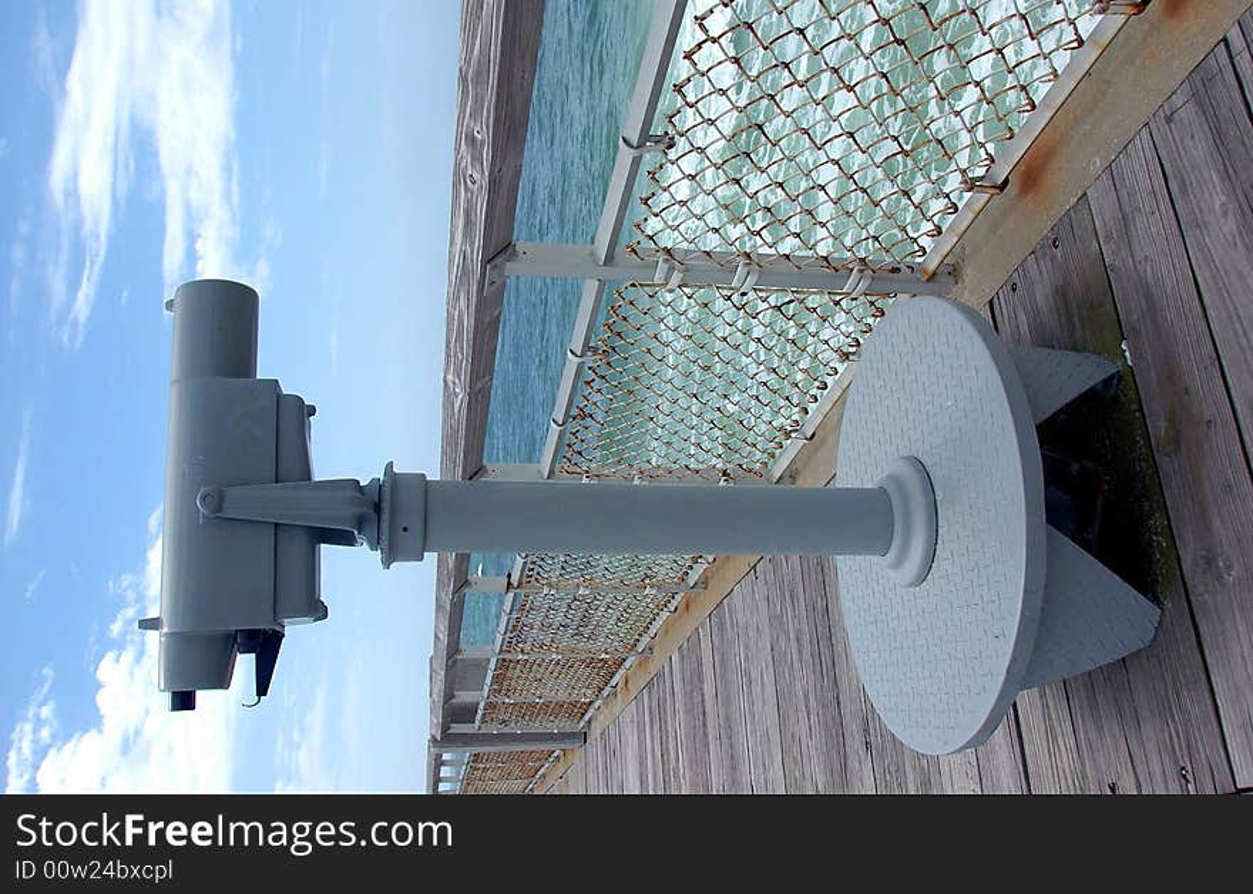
the circular metal base plate camera distance (meters) = 2.50
lens-to-gray metal pole distance (meters) = 2.52
depth of the coin-operated binocular viewer (meters) = 2.68
depth of the point at <1156, 289> (meters) = 2.56
measured depth of the point at <1196, 442> (meters) = 2.47
the point at <963, 540> distance from lens (meters) = 2.54
